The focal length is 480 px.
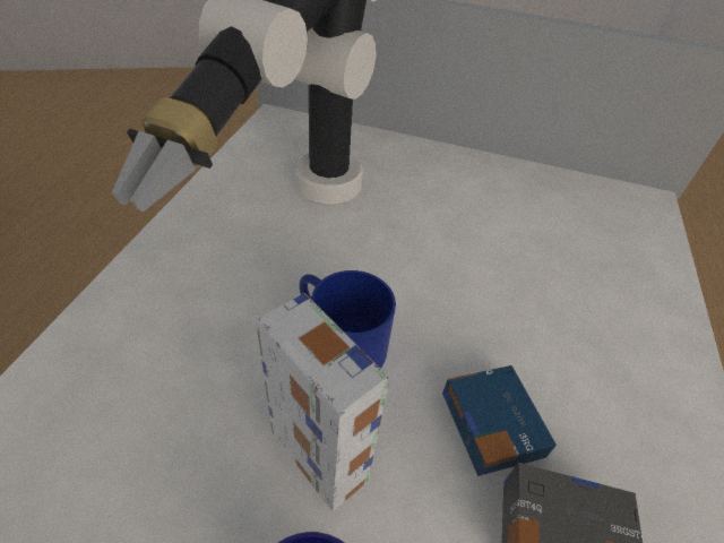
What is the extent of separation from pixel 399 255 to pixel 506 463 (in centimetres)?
29.9

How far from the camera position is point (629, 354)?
563 mm

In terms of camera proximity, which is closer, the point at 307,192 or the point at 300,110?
the point at 307,192

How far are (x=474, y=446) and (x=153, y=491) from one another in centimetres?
29.1

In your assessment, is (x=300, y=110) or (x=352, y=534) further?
(x=300, y=110)

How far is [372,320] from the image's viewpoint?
55.4cm

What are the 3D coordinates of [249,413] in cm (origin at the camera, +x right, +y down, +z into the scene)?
(-11.2, 14.1, 48.0)

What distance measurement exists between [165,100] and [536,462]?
48.8 centimetres

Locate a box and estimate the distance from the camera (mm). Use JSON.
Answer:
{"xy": [497, 420], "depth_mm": 460}

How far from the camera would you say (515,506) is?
39.8 cm

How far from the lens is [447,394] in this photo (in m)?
0.49

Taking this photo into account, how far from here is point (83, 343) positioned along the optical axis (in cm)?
52.3

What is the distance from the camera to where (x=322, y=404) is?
1.013 feet

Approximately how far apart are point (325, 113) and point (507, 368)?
1.281 ft

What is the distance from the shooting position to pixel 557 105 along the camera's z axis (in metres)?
0.76

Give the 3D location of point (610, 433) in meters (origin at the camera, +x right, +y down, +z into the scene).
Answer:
(0.253, 0.166, 0.491)

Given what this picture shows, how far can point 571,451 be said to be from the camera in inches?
18.70

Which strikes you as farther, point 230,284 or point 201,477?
point 230,284
